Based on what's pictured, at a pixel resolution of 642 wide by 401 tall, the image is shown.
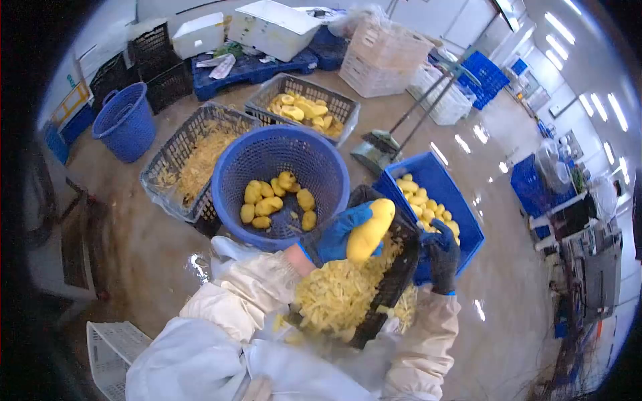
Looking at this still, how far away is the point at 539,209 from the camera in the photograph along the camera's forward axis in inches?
55.00

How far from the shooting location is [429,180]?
1.11m

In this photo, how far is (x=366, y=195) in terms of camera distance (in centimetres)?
78.3

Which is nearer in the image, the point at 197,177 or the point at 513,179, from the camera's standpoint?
the point at 197,177

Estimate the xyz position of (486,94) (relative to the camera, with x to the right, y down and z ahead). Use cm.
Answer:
(218.9, -174.6, 201.3)

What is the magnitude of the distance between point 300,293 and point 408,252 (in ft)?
1.50

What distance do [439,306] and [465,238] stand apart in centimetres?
81.5

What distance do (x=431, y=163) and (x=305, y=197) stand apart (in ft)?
2.37

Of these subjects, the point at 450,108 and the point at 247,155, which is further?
the point at 450,108

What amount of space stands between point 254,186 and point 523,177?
2.65 m

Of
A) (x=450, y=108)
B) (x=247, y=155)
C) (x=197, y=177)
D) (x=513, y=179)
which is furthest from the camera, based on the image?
(x=513, y=179)

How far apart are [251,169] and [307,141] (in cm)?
26.8

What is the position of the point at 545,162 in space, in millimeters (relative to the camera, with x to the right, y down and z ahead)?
(2158, -529, 1227)

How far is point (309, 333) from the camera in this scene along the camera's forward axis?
1.723ft

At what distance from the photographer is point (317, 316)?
1.799ft

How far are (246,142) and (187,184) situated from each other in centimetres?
47.4

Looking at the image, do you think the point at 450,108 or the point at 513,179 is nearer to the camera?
the point at 450,108

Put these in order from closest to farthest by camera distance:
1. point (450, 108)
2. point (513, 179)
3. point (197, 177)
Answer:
1. point (197, 177)
2. point (450, 108)
3. point (513, 179)

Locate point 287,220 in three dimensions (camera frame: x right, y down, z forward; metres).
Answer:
(-0.231, 0.029, 0.944)

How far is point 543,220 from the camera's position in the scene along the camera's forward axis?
1341mm

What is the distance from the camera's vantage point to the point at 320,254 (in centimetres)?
35.9

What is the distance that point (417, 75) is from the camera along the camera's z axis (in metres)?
1.54

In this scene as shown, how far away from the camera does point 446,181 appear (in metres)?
1.03
